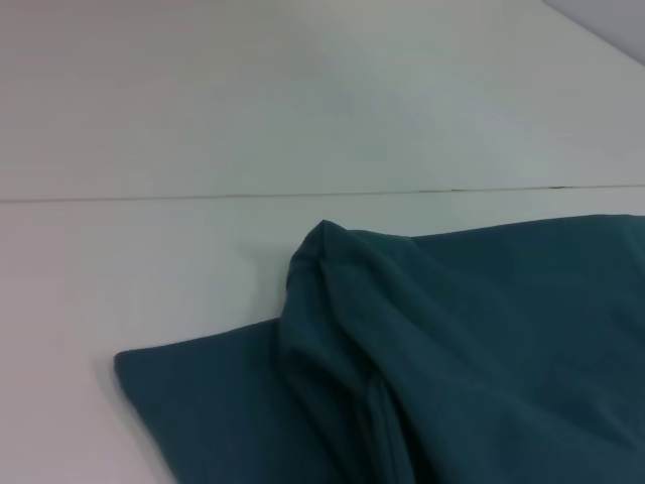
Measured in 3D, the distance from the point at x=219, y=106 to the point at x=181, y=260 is 178 millimetres.
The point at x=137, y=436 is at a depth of 237 millimetres.
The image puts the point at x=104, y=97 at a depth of 420 millimetres.
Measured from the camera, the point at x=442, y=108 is 570 millimetres away.
